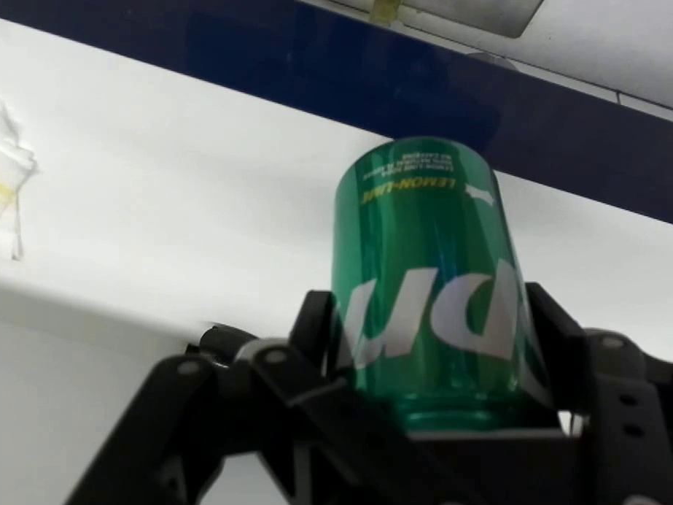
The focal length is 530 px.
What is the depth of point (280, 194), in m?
0.257
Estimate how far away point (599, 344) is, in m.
0.117
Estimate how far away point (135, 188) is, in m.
0.274
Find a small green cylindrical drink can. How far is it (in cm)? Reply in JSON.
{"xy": [442, 360], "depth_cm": 12.1}
